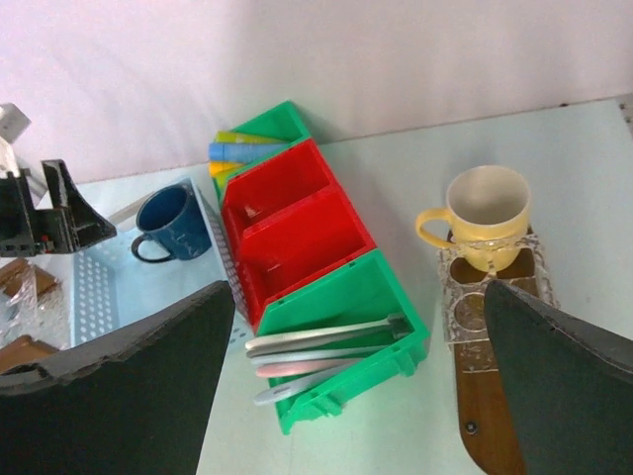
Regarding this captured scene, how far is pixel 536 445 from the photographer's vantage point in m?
0.101

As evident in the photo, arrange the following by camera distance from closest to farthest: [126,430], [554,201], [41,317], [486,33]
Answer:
[126,430]
[554,201]
[486,33]
[41,317]

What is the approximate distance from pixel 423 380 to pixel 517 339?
0.361 meters

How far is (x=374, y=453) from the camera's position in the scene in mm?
423

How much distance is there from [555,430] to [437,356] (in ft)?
1.257

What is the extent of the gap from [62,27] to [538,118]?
2.372ft

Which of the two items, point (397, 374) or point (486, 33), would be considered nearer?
point (397, 374)

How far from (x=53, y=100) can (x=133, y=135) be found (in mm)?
134

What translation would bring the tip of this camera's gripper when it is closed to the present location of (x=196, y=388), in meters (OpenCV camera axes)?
(-0.047, 0.023, -0.030)

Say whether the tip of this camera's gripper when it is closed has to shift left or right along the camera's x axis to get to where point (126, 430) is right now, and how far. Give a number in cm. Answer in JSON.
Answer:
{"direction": "left", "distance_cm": 5.1}

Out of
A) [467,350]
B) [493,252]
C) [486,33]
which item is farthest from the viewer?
[486,33]

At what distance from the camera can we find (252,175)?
643 millimetres

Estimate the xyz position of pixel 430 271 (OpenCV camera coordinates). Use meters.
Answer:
(0.143, 0.042, 0.520)

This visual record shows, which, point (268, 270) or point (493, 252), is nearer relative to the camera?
point (493, 252)

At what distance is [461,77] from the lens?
0.621 m

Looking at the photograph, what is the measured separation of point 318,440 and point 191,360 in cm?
38.4

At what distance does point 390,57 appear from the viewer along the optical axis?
0.617 metres

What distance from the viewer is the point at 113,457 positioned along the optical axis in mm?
82

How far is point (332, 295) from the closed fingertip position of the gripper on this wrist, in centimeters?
34.3

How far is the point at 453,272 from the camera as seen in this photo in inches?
15.98

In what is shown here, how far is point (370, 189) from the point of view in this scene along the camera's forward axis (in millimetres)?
640

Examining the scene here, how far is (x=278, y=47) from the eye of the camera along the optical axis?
635 millimetres

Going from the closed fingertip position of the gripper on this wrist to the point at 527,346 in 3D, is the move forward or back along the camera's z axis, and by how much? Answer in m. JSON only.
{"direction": "back", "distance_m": 0.043}

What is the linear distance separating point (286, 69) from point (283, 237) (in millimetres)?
274

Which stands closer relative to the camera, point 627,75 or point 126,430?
point 126,430

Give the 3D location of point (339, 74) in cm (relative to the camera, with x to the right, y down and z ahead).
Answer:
(3.7, -25.0, 65.3)

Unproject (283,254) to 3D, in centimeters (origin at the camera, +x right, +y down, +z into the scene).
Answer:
(-4.4, 2.4, 59.5)
